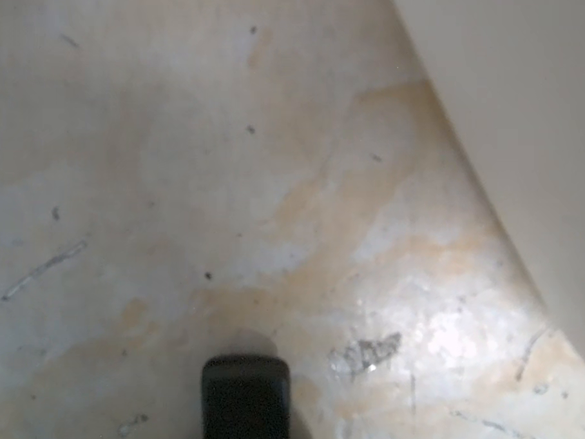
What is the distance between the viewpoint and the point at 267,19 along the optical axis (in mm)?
72

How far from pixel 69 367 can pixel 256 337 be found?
38 millimetres

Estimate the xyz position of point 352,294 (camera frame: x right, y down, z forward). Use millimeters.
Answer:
(11, 14, 85)

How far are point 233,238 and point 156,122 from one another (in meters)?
0.024

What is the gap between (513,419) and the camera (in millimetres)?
95

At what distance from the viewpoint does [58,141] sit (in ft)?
0.242

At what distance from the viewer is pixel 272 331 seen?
8.6cm

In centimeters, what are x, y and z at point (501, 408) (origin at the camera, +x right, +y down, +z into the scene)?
(4.3, 3.7, 9.4)

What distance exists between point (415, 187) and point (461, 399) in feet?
0.146

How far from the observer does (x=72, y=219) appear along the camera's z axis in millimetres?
77

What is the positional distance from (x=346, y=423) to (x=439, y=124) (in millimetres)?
60

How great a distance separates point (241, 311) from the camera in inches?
3.32

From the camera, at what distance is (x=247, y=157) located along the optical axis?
0.077 m

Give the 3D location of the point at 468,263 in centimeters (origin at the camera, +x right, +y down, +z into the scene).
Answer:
(3.3, 0.8, 8.5)

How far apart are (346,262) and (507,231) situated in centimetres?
3.0

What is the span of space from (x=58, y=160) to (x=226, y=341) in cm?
4.5

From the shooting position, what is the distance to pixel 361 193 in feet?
0.264

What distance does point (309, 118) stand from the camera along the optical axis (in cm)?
7.6
